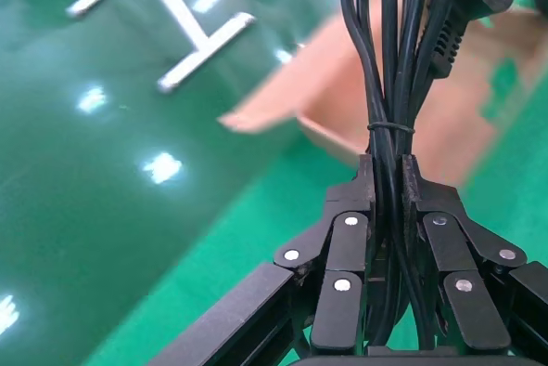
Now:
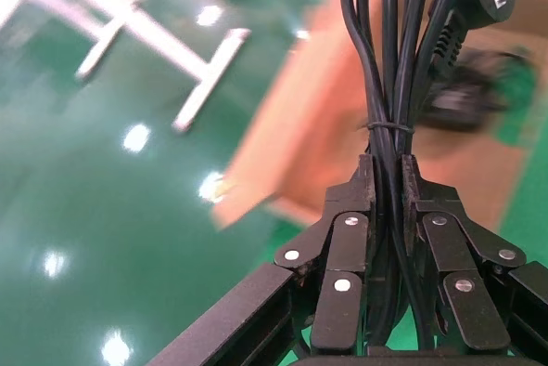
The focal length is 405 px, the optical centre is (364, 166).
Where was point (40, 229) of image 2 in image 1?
[45, 114]
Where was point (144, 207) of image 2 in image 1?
[159, 113]
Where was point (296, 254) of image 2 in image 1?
on the gripper
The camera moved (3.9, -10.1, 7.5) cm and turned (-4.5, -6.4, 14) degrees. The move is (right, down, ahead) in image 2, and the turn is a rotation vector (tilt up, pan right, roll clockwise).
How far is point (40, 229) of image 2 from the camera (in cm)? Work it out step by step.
Match in image 1: (45, 114)
Lens distortion: small
Corrected for the turn = (45, 114) rotated by (4.5, 6.4, -14) degrees = (104, 155)
Parallax in y = 155 − 229 = -74 px
Pixels from centre = 155 − 166 = -11 px
Depth = (focal length × move down − pixels from centre × move ahead) ÷ parallax = (405 × (-10.1) − (-11) × 7.5) ÷ (-74) = (-4090.5 − (-82.5)) ÷ (-74) = -4008 ÷ (-74) = 54.2 cm
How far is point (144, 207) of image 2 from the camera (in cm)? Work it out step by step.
Match in image 1: (159, 113)
Lens distortion: small
Corrected for the turn = (159, 113) rotated by (4.5, 6.4, -14) degrees = (201, 128)
Parallax in y = 128 − 207 = -79 px
Pixels from centre = 128 − 166 = -38 px
Depth = (focal length × move down − pixels from centre × move ahead) ÷ parallax = (405 × (-10.1) − (-38) × 7.5) ÷ (-79) = (-4090.5 − (-285)) ÷ (-79) = -3805.5 ÷ (-79) = 48.2 cm
